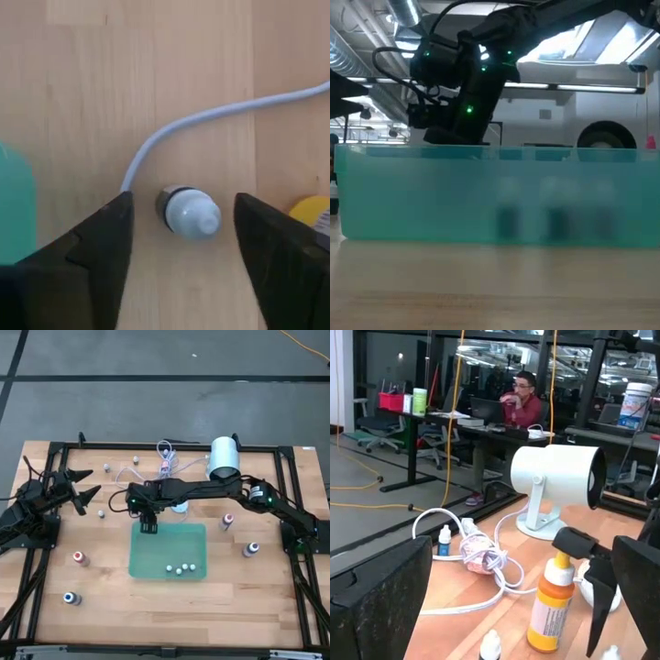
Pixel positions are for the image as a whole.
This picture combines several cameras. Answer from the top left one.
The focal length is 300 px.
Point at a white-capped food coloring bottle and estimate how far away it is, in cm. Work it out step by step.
Pixel: (187, 211)
Edge pixels: (177, 234), (199, 190)
Size in pixels = sqrt((199 - 177)^2 + (234 - 190)^2) = 49 px
Physical size ≈ 1.7 cm
Depth = focal length * physical size / size in pixels = 300 * 1.7 / 49 = 10.4 cm
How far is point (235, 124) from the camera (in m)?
0.14
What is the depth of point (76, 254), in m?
0.06
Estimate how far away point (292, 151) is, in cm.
14.3
